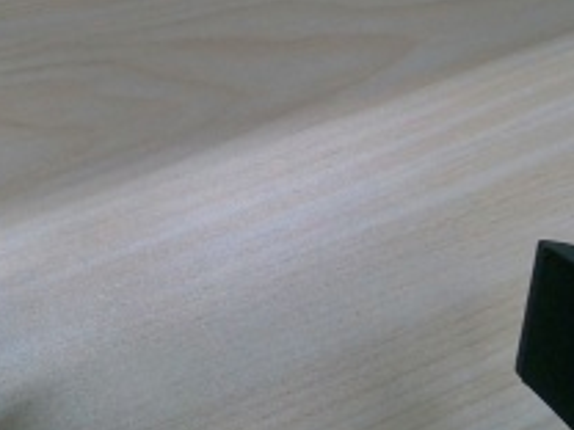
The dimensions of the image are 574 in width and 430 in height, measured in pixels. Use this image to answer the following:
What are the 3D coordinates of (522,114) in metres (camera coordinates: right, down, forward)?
(0.066, -0.029, 0.183)

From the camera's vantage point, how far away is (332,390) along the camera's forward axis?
0.388 feet

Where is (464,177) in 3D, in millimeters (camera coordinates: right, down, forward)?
(45, -10, 164)

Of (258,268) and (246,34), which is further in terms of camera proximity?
(246,34)

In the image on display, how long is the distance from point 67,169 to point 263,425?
74mm

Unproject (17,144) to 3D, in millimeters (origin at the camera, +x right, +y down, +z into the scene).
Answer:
(-66, -17, 138)

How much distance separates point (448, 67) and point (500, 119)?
0.023 metres

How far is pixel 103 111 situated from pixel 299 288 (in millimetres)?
69

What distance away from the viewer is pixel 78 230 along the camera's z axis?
0.127 meters

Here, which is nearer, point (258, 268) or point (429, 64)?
point (258, 268)

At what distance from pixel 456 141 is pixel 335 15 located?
58mm

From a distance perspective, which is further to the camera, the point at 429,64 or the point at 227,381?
the point at 429,64

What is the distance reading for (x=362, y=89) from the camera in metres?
0.176

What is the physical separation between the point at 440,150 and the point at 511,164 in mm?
19

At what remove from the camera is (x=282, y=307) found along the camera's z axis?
0.127m

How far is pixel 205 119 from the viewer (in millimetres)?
157

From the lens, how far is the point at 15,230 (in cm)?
12.4

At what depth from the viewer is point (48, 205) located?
13.0cm

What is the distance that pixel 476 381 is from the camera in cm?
12.6

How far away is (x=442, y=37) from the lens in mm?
197
